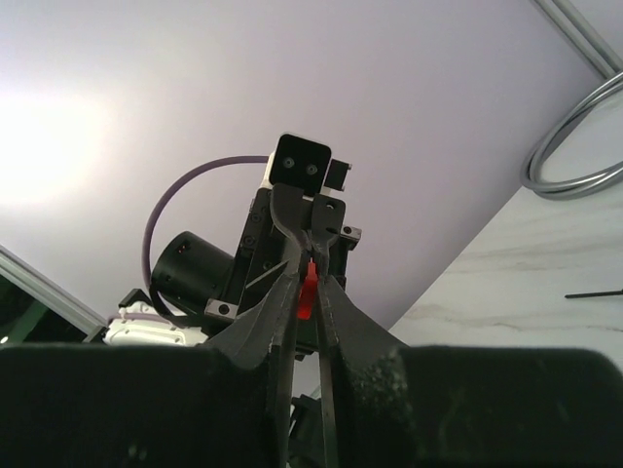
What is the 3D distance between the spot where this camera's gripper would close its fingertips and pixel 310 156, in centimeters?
16.2

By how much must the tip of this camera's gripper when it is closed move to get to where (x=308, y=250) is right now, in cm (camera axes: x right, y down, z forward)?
(0.3, -1.2, 0.9)

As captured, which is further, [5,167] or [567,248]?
[5,167]

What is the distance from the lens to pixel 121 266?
76.1 cm

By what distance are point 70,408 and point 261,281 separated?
0.18 metres

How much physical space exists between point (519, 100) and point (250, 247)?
0.69 m

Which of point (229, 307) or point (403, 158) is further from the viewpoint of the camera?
point (403, 158)

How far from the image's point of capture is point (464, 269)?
67.8cm

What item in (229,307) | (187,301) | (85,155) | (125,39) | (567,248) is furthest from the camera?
(85,155)

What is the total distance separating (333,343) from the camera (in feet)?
0.27

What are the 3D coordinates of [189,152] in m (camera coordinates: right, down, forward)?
(-0.234, -0.157, 0.714)

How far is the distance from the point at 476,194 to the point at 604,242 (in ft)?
1.03

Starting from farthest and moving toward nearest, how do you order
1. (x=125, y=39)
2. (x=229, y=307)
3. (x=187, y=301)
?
(x=125, y=39), (x=187, y=301), (x=229, y=307)

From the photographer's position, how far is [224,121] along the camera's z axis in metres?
0.70

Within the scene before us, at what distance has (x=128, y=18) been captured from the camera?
2.157 ft

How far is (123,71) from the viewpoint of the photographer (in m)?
0.68

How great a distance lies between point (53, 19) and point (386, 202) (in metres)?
0.68

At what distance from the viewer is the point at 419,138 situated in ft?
2.39

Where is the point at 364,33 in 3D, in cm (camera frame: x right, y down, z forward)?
(9.0, -36.3, 68.0)

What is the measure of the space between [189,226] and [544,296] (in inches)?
24.12

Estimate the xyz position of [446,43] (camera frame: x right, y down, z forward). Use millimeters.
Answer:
(240, -351, 691)

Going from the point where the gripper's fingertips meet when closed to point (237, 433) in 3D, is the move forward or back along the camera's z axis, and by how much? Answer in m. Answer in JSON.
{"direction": "back", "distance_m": 0.097}

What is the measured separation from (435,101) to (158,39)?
0.51 m

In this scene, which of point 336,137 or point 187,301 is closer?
point 187,301

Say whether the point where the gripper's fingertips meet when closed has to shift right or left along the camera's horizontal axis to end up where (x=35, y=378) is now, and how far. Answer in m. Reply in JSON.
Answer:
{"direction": "left", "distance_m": 0.018}

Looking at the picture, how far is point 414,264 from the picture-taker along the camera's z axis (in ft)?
2.58

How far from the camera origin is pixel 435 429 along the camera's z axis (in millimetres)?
30
